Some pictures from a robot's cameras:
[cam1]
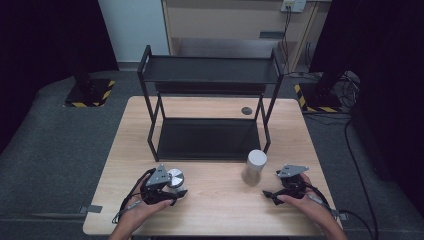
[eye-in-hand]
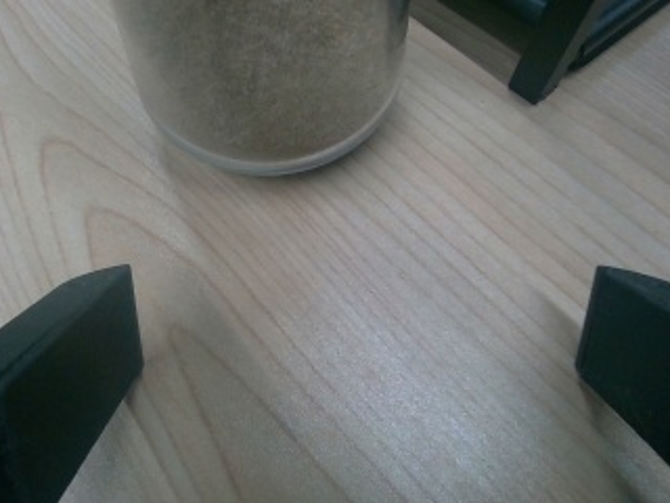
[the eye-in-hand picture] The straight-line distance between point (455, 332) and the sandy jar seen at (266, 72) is 79 millimetres.
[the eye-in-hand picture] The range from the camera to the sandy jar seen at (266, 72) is 103 millimetres.
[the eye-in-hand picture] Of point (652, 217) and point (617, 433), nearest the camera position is point (617, 433).
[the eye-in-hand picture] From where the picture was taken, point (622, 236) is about 135 millimetres away.
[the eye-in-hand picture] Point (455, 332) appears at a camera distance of 120 millimetres.
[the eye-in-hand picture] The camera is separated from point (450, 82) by 163 millimetres.
